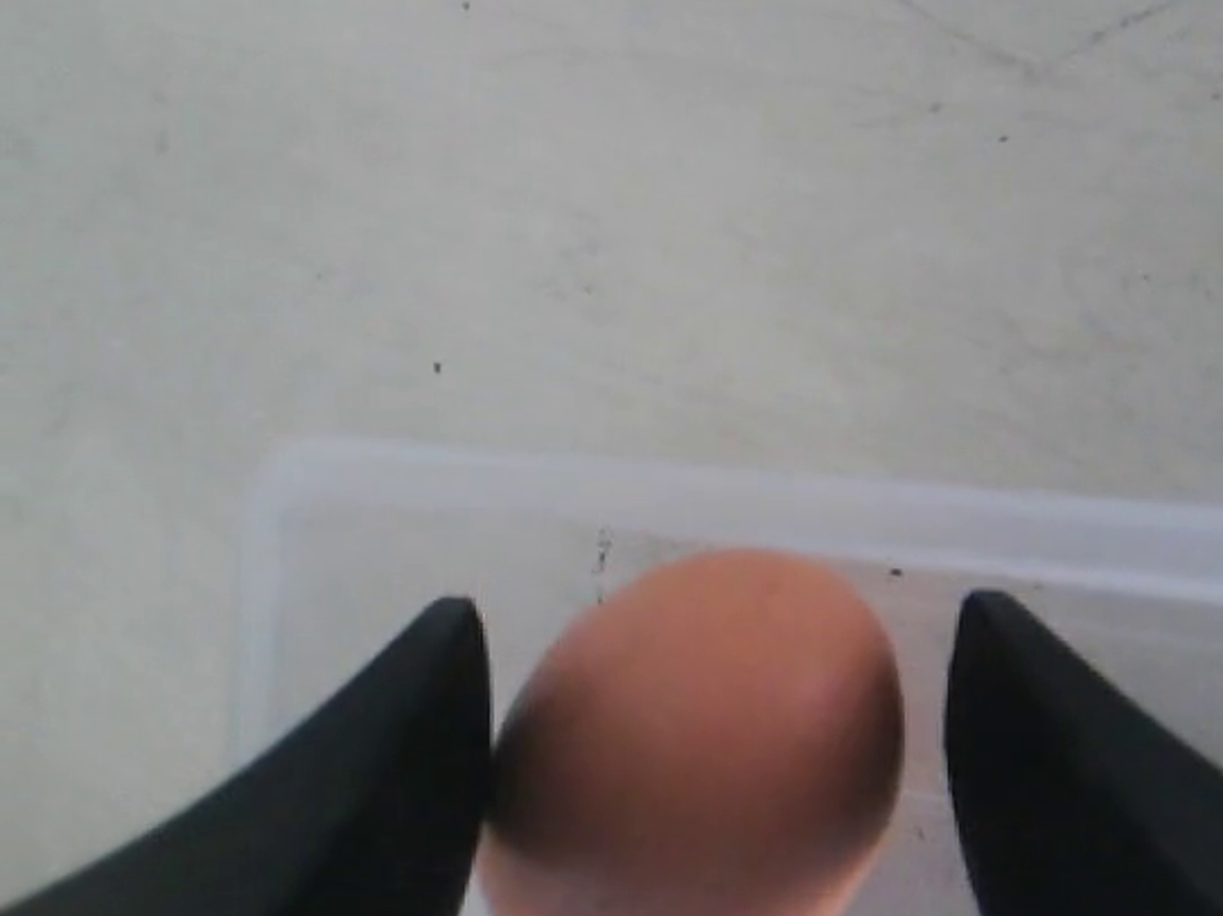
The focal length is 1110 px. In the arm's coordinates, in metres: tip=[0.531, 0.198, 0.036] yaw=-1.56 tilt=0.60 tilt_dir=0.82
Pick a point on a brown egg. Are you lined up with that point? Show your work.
Brown egg: at (698, 754)
Spot straight below the gripper: (714, 671)
Gap right in the picture ≈ 0.005 m
Gap up in the picture ≈ -0.005 m
Picture right, in the arm's axes = (cos(yaw), sin(yaw)) = (cos(-1.56), sin(-1.56)) = (0.011, -1.000)
Picture up, in the arm's axes = (-sin(yaw), cos(yaw)) = (1.000, 0.011)
Move = gap right × picture right + gap up × picture up = 0.005 × (0.011, -1.000) + (-0.005) × (1.000, 0.011) = (-0.005, -0.005) m
Target = tip + move = (0.531, 0.198) + (-0.005, -0.005) = (0.526, 0.193) m
Length of the move = √((-0.005)² + (-0.005)²) = 0.007 m
Lined up (within 0.02 m)? 0.007 < 0.02, so yes
